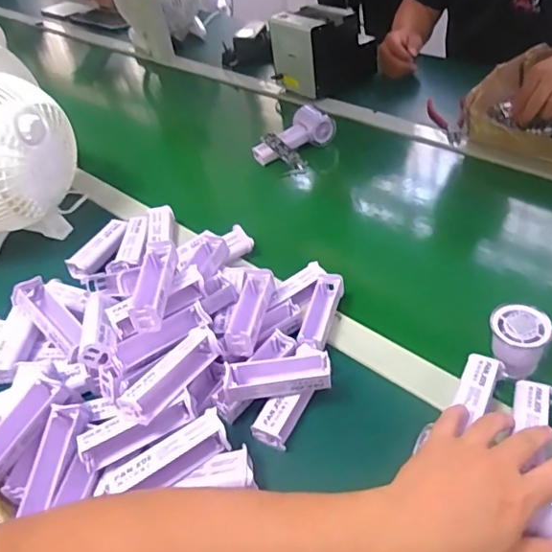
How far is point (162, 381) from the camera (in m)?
0.478
